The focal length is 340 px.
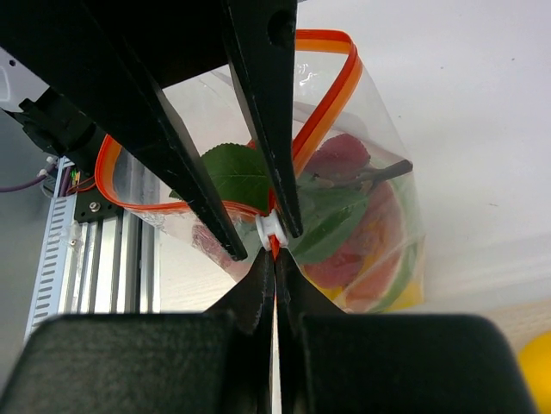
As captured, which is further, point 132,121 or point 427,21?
point 427,21

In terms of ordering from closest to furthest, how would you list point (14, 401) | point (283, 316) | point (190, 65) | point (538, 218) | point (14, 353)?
point (14, 401)
point (283, 316)
point (190, 65)
point (538, 218)
point (14, 353)

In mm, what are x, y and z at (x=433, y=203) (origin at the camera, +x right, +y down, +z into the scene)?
(177, -8, 384)

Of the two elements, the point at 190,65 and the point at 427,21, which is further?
the point at 427,21

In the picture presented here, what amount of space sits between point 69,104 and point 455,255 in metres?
0.47

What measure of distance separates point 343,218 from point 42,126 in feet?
1.24

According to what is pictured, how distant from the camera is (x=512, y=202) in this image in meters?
0.37

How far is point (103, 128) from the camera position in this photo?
8.7cm

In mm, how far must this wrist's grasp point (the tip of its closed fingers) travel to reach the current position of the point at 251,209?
23

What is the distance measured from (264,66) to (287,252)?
70 mm

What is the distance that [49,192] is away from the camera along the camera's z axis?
1.638ft

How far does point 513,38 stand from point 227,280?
516mm

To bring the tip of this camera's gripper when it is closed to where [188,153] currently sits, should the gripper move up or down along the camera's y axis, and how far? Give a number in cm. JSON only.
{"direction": "up", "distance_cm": 3.7}

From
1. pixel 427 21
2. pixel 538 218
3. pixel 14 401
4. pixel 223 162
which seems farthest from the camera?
pixel 427 21

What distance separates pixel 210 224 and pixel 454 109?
428 millimetres

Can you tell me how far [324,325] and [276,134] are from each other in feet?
0.27

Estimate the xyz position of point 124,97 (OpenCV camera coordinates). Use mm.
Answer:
(-38, -28, 82)

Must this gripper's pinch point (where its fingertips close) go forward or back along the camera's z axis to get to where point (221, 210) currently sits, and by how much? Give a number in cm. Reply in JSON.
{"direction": "back", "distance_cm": 2.5}

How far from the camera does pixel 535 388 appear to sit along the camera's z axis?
0.24 metres

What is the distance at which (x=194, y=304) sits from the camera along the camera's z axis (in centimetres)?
38.0

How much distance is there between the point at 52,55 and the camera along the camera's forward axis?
70mm

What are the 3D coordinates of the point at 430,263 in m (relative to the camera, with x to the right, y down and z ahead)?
(0.159, 0.056, 0.354)

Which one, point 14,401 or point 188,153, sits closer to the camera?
point 14,401

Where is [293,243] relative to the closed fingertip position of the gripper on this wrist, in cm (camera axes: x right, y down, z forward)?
(0.9, -0.4, 1.4)

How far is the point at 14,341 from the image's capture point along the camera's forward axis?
403mm

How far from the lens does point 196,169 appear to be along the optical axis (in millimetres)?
108

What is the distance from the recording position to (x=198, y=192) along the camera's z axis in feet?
0.36
